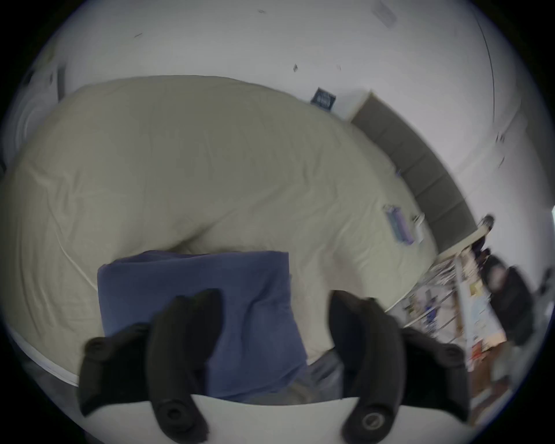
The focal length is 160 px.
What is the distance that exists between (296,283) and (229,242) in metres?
0.114

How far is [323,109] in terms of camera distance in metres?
1.003

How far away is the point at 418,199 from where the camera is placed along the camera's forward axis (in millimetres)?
659

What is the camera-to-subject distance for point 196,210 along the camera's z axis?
0.208m

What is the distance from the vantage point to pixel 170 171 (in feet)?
0.706

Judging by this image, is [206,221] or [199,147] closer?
[206,221]

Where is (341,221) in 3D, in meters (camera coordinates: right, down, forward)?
(0.140, -0.002, 0.347)

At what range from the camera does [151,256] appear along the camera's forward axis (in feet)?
0.483

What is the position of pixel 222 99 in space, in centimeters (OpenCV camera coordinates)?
(-18.3, -40.6, 41.7)

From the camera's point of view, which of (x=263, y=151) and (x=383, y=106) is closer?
(x=263, y=151)

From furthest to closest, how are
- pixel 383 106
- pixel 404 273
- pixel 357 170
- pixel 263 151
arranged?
pixel 383 106 → pixel 357 170 → pixel 404 273 → pixel 263 151

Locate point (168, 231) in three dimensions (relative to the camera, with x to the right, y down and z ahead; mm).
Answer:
(-138, 12, 176)

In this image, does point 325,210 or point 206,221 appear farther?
point 325,210

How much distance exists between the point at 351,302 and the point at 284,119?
574 millimetres

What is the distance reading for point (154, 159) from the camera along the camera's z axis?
0.694 feet

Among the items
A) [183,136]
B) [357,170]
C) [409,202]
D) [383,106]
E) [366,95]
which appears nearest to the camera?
[183,136]

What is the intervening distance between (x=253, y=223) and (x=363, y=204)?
34.7 cm

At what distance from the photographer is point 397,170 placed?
0.752 meters

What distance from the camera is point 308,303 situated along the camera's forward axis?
22.4cm

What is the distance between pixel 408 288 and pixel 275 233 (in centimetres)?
46.9

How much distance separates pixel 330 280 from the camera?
261mm

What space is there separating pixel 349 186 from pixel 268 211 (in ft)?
0.987

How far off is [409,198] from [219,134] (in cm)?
89.5
